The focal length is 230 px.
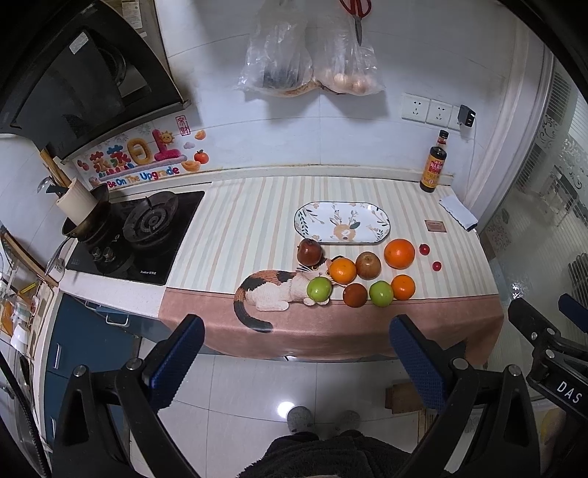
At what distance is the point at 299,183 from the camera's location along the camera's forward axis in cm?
78.4

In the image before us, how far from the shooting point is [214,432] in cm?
89.5

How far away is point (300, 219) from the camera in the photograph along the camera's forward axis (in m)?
0.66

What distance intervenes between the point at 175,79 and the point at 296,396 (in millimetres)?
1478

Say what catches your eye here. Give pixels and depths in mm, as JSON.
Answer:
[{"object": "striped cloth", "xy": [250, 220], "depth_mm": 696}, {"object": "bare oval plate", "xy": [382, 224], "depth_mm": 629}]

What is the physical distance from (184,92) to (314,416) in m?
1.51

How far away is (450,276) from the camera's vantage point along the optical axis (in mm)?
526

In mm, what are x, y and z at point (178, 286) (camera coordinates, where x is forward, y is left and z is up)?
(569, 330, -104)

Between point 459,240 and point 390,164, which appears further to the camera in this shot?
point 390,164

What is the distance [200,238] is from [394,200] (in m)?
0.65

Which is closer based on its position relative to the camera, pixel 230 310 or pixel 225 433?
pixel 230 310

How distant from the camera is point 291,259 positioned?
601 mm

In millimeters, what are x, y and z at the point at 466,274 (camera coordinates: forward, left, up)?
(522, -501, -72)

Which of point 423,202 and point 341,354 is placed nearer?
point 341,354

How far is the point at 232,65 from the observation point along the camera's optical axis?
0.47m

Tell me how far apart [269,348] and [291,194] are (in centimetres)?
49.5

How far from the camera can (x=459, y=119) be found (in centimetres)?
50.6

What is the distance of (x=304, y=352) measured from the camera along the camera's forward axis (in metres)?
0.58
